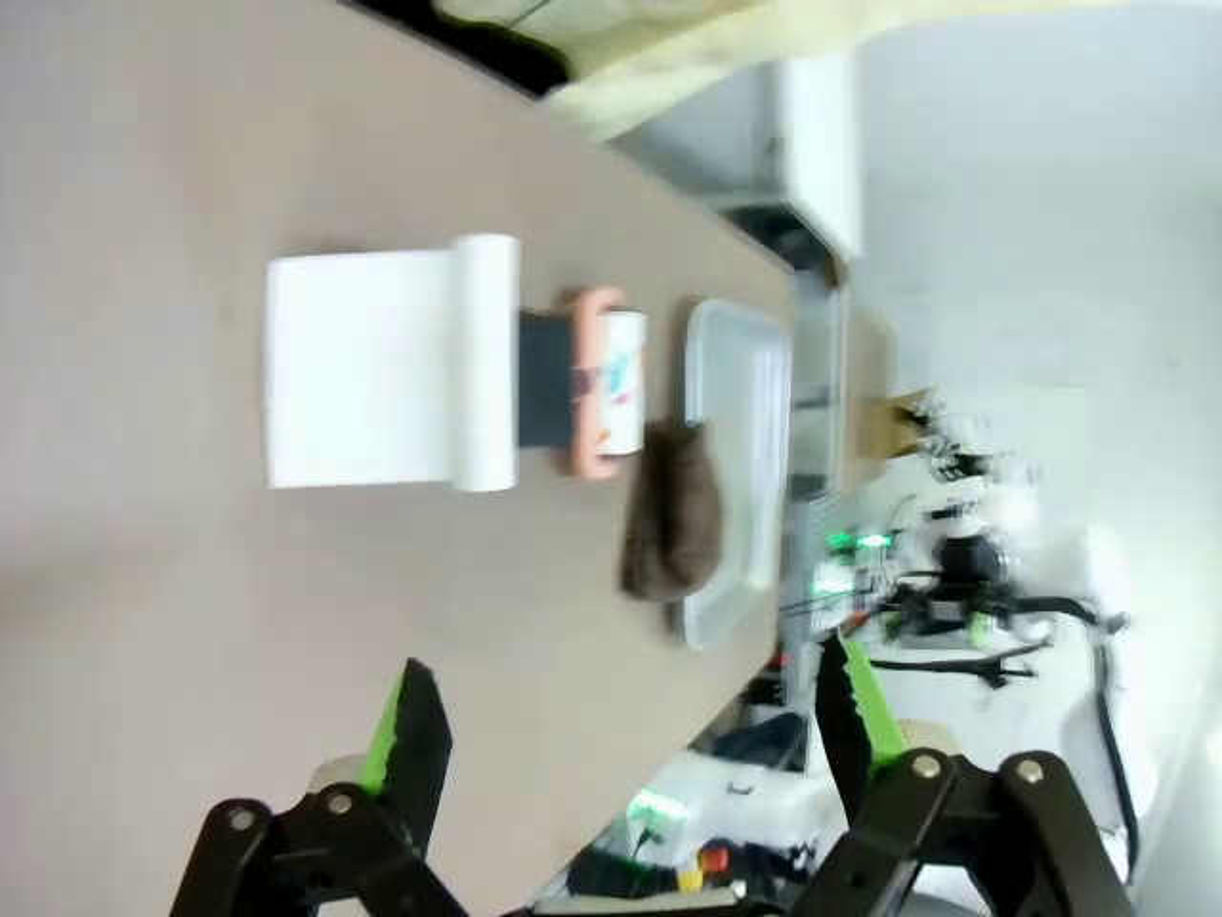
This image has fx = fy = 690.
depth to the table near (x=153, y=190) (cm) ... 22
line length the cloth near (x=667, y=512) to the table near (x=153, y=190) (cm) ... 48
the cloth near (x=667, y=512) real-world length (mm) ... 165
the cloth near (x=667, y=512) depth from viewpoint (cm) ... 61
